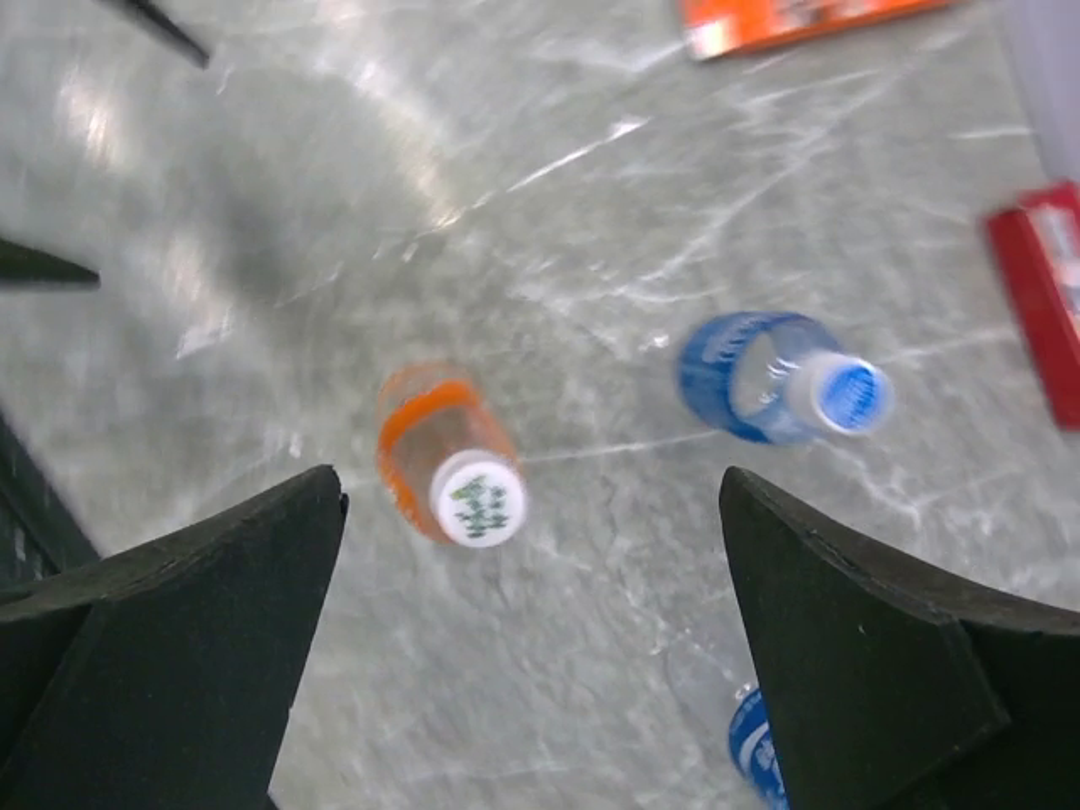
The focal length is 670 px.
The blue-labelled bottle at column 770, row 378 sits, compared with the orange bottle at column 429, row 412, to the right in the photo.
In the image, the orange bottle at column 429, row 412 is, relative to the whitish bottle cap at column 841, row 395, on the left.
